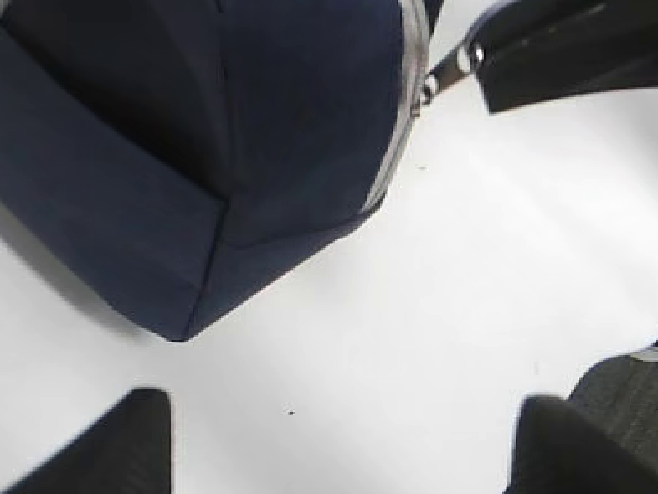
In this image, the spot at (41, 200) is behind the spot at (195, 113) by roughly 8 cm.
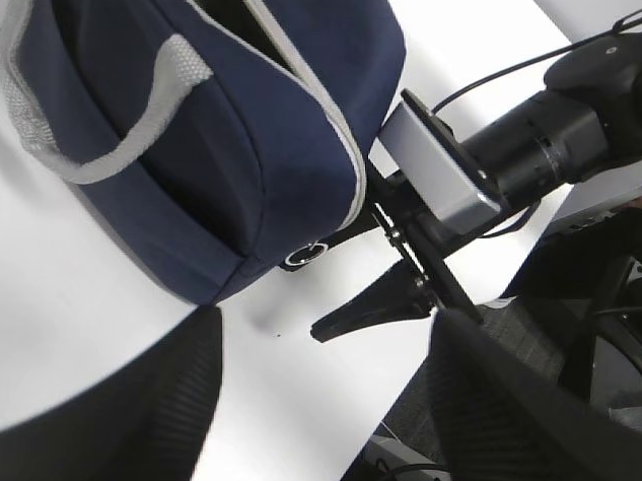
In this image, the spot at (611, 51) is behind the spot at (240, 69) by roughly 6 cm.
